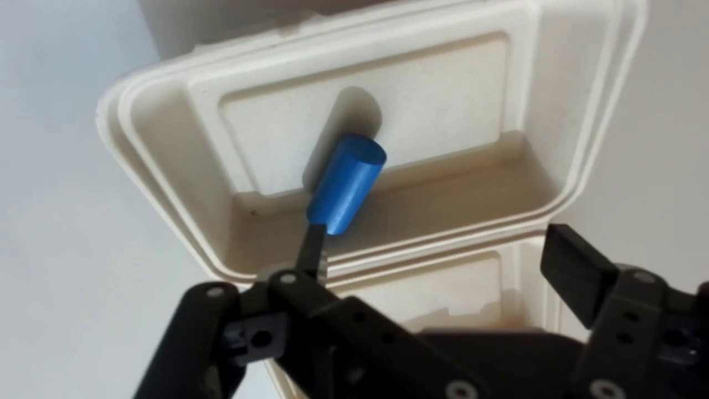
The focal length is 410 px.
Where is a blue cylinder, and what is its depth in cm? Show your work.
Position in the image: (358, 159)
Edges: (324, 173), (366, 195)
Size in the image = sqrt((366 - 324)^2 + (195 - 173)^2) = 47 px
Actual size: about 2.9 cm
Distance = focal length * actual size / size in the image = 410 * 2.9 / 47 = 25.3 cm
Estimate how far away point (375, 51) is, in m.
0.22
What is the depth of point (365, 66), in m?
0.22
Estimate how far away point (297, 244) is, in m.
0.27
